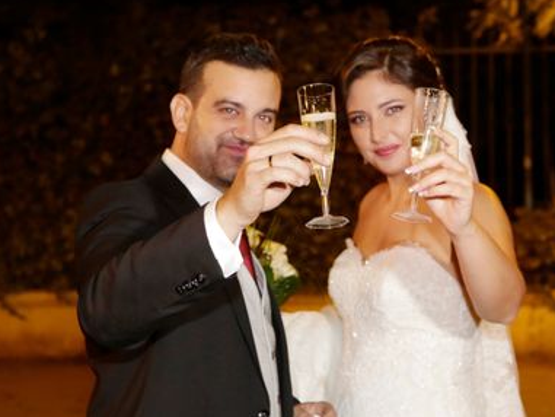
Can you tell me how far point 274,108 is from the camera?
3302 mm

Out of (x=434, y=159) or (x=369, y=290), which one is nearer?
(x=434, y=159)

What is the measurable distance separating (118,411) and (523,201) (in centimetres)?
858

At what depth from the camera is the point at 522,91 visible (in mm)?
11148

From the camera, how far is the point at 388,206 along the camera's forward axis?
4.41 m

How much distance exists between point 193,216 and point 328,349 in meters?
1.73

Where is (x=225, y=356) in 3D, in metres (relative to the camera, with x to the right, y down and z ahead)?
(-0.12, 0.34, 3.07)

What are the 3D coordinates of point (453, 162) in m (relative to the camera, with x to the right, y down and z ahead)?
(0.39, -0.10, 2.97)

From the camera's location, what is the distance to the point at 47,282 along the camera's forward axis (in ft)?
35.1

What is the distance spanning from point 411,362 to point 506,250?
61 centimetres

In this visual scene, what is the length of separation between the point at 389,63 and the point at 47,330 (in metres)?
7.11

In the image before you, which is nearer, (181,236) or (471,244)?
(181,236)

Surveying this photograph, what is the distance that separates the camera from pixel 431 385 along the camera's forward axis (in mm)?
4091

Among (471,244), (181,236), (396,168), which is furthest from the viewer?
(396,168)

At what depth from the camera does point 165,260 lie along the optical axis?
9.20ft

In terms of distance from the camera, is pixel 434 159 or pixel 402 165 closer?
pixel 434 159

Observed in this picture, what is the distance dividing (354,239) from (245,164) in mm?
1966

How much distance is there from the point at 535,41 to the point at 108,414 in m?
8.79

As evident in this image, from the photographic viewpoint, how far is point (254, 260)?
335 cm

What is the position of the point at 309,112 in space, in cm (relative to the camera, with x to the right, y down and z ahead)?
(7, -22, 303)

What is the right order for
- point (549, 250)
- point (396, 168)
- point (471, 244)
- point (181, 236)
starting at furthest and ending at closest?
point (549, 250)
point (396, 168)
point (471, 244)
point (181, 236)

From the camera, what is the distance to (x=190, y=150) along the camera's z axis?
3262 mm

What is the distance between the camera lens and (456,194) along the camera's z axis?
2964 millimetres
